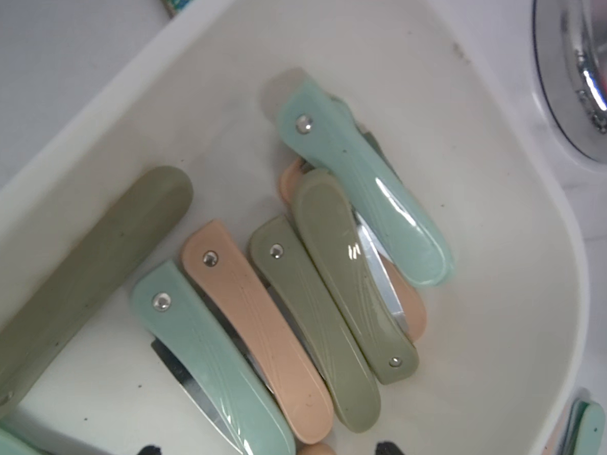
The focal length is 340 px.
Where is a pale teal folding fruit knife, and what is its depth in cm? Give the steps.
Location: (317, 129)
Edges: (290, 96), (449, 275)
Size in pixels = √((449 − 290)² + (275 − 96)²) = 239 px
Physical size ≈ 9.7 cm
Depth = focal length × physical size / size in pixels = 340 × 9.7 / 239 = 13.8 cm
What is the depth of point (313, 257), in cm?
13.9
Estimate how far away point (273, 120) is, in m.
0.140
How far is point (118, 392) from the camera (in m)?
0.128
